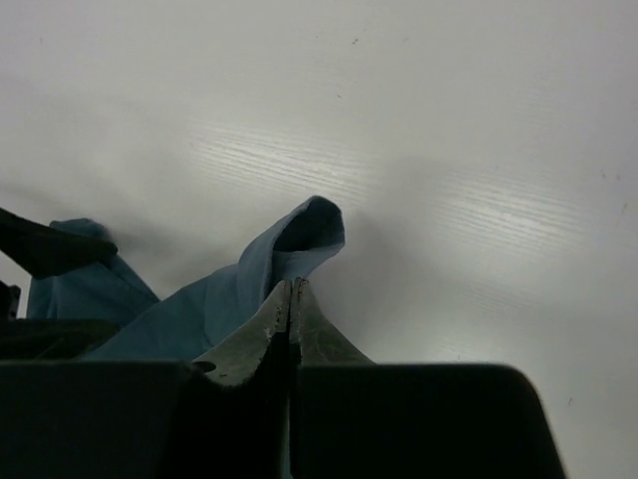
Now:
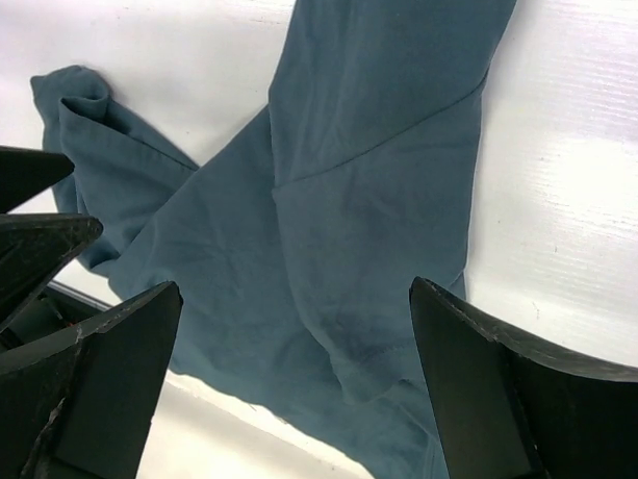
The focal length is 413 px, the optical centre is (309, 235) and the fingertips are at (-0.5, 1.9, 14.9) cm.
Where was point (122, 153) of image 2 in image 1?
[102, 282]
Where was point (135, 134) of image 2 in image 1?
[117, 271]
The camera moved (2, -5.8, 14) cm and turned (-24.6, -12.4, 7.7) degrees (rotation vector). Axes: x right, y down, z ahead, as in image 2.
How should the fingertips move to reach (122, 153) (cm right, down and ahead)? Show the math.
Same point in image 1: (102, 282)
Lens distortion: small
With the camera's turn undone = (102, 282) rotated by (24.6, 12.4, -7.7) degrees = (196, 124)
Disparity in x = 196 - 122 = 74 px
Pixels from centre = 196 - 309 = -113 px
Depth = (focal length · move right - pixels from centre · move ahead) / disparity = (413 · 2 - (-113) · 14) / 74 = (826 - (-1582)) / 74 = 2408 / 74 = 32.5 cm
Right of the camera = (x - centre x) · depth / focal length = (122 - 309) · 32.5 / 413 = -14.7 cm
Down from the camera = (y - centre y) · depth / focal length = (153 - 235) · 32.5 / 413 = -6.5 cm
Offset = (right, down, depth) - fingertips = (-14.7, -6.5, 32.5) - (-0.5, 1.9, 14.9) = (-14.2, -8.4, 17.6) cm
Between the fingers? no
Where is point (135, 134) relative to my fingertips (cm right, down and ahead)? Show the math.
Same point in image 1: (117, 271)
Lens distortion: small
With the camera's turn undone = (117, 271) rotated by (24.6, 12.4, -7.7) degrees = (207, 111)
Disparity in x = 207 - 135 = 72 px
Pixels from centre = 207 - 309 = -102 px
Depth = (focal length · move right - pixels from centre · move ahead) / disparity = (413 · 2 - (-102) · 14) / 72 = (826 - (-1428)) / 72 = 2254 / 72 = 31.3 cm
Right of the camera = (x - centre x) · depth / focal length = (135 - 309) · 31.3 / 413 = -13.2 cm
Down from the camera = (y - centre y) · depth / focal length = (134 - 235) · 31.3 / 413 = -7.7 cm
Offset = (right, down, depth) - fingertips = (-13.2, -7.7, 31.3) - (-0.5, 1.9, 14.9) = (-12.7, -9.6, 16.4) cm
Between the fingers? no
